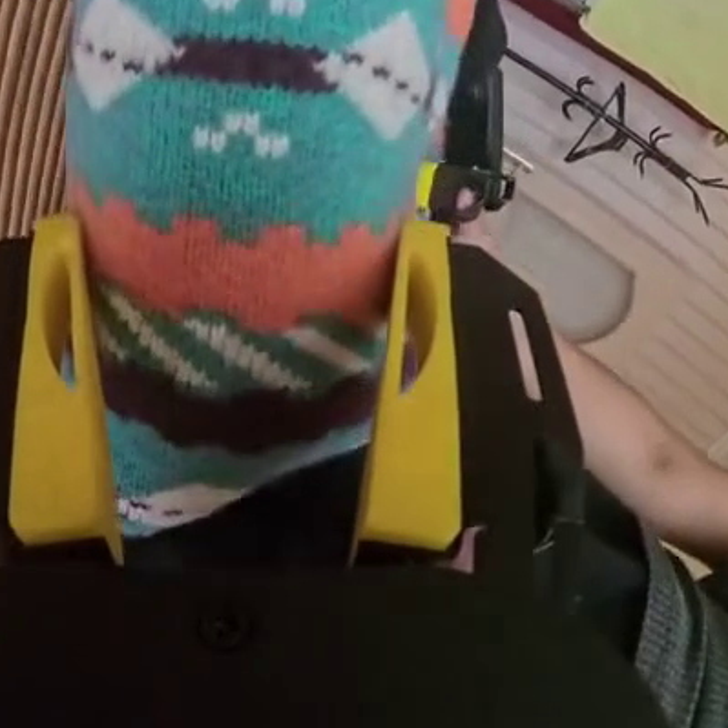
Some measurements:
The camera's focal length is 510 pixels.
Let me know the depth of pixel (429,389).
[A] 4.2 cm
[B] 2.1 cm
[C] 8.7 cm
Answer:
[C] 8.7 cm
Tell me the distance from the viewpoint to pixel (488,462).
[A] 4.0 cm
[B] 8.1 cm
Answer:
[B] 8.1 cm
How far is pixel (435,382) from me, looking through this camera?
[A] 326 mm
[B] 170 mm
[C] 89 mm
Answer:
[C] 89 mm
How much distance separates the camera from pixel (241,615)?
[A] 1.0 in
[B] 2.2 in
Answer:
[B] 2.2 in
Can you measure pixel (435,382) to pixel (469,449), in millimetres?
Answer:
13 mm
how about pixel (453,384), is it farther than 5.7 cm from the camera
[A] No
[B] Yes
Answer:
[B] Yes
